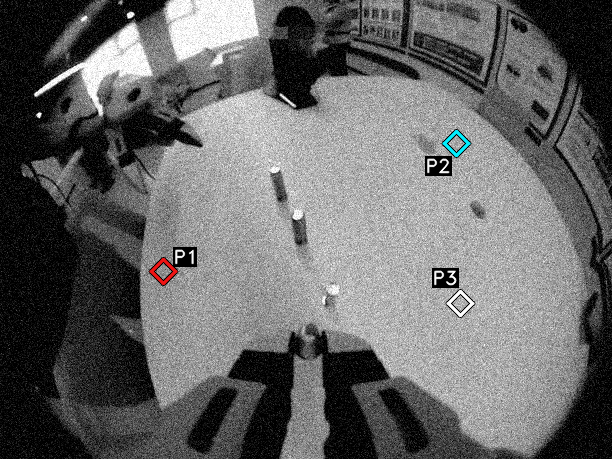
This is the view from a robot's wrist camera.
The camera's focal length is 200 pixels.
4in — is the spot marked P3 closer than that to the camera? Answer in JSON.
{"value": false}

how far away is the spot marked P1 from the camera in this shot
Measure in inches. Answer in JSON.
{"value_in": 9.5}

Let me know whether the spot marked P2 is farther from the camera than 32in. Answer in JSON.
{"value": false}

